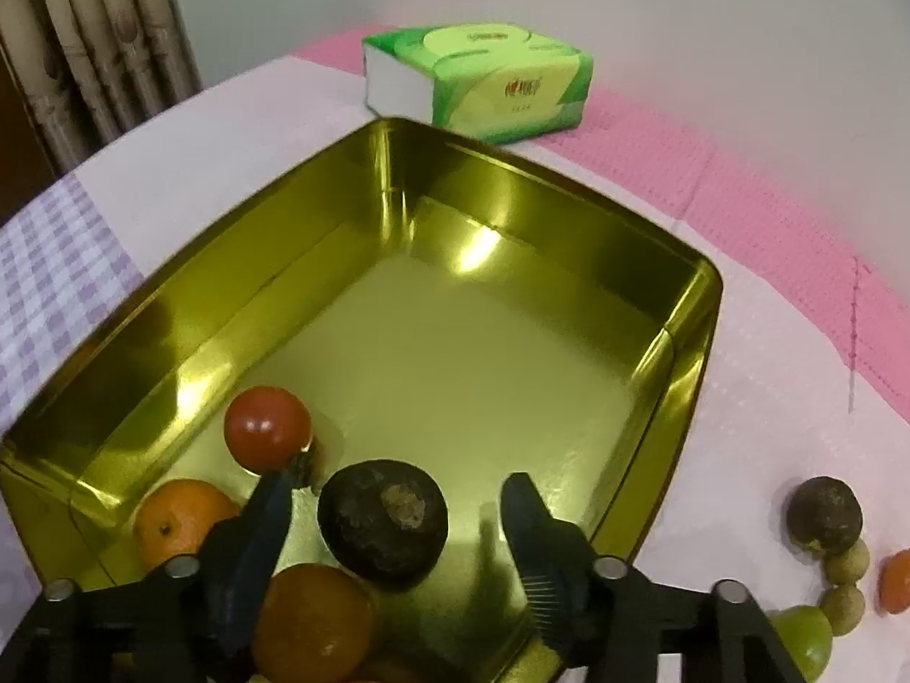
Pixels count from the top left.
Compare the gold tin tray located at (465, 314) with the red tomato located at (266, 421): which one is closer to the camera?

the red tomato

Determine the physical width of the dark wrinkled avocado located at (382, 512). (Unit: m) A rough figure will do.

about 0.04 metres

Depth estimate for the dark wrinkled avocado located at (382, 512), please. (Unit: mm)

about 120 millimetres

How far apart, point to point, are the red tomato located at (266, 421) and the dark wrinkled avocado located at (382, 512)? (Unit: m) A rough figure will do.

about 0.05 metres

